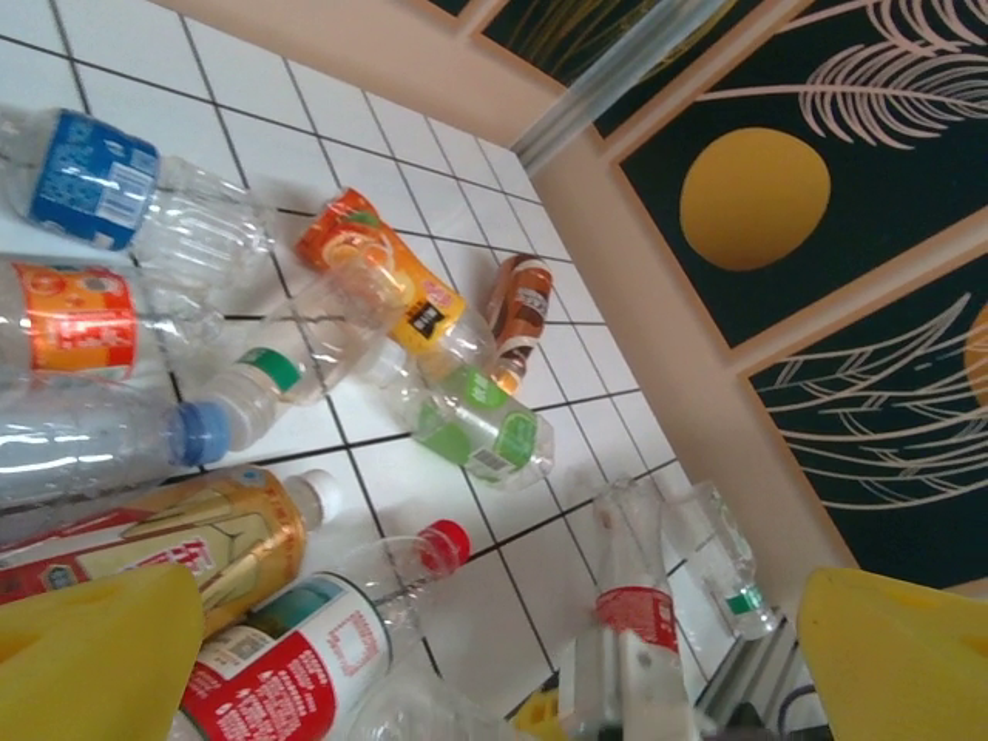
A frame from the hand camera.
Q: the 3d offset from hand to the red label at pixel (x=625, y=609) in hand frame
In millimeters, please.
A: 101 millimetres right / 297 millimetres down / 270 millimetres forward
